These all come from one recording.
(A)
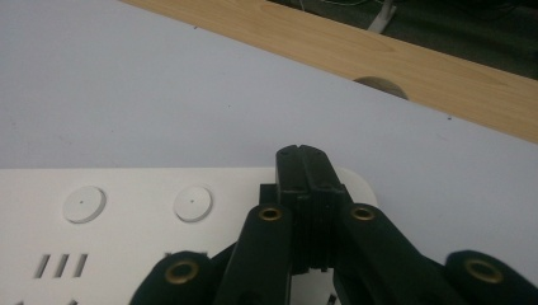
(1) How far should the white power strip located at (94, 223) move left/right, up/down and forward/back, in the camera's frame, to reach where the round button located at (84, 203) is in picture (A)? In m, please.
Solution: 0.006 to the left, then 0.007 up, then 0.003 forward
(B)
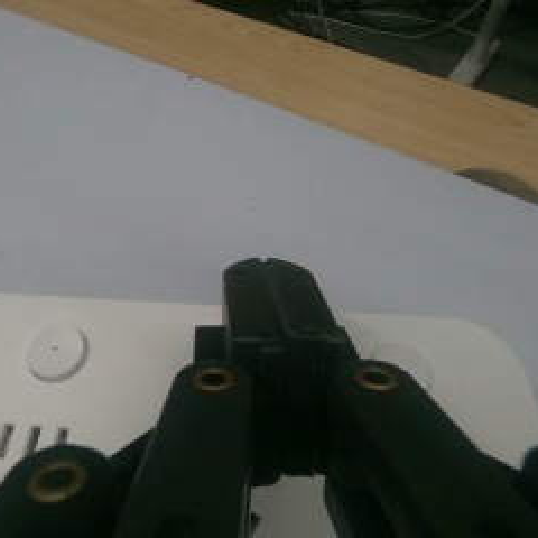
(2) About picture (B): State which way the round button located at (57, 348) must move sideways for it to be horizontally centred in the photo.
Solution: right
